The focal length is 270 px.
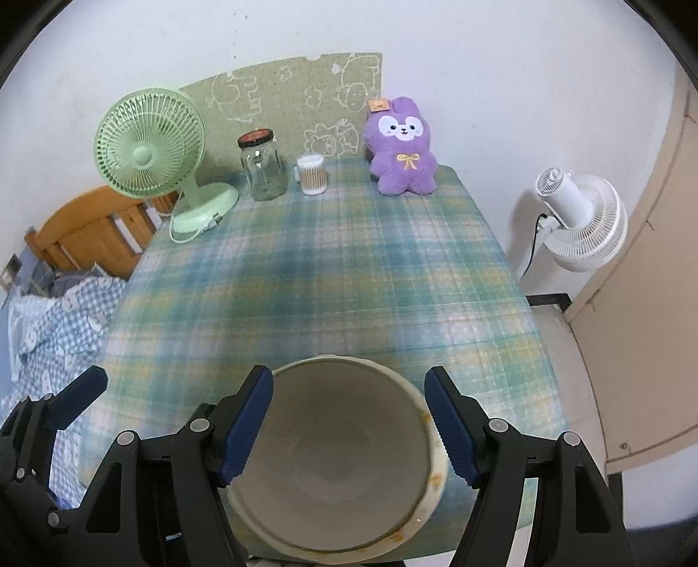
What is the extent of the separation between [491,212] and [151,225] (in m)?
1.050

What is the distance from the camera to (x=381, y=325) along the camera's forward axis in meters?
0.337

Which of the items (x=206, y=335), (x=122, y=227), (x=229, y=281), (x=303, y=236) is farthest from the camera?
(x=122, y=227)

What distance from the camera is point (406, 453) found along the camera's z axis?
0.136 meters

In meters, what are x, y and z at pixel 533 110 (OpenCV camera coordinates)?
(0.461, -0.446, 0.466)

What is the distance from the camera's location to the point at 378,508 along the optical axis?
0.385 feet

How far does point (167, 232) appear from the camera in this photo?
504mm

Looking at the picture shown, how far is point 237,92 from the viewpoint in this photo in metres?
0.454

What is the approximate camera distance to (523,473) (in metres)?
0.047

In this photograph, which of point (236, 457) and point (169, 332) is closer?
point (236, 457)

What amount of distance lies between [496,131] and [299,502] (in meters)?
0.772

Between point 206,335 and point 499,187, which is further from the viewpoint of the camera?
point 499,187

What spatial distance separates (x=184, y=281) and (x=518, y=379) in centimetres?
52.3

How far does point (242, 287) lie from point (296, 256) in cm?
9.7

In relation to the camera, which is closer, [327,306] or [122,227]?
[327,306]

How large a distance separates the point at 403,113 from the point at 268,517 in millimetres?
628

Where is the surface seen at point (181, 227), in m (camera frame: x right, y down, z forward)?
(-0.357, -0.125, 0.495)

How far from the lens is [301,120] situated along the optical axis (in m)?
0.530

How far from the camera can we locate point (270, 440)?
0.156 meters

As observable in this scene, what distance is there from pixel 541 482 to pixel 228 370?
0.333 meters

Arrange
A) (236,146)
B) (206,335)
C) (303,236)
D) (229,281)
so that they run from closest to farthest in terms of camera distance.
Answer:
(206,335) → (229,281) → (303,236) → (236,146)

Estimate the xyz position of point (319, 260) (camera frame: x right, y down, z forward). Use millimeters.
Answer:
(-45, -35, 414)

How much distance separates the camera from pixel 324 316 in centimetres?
35.0
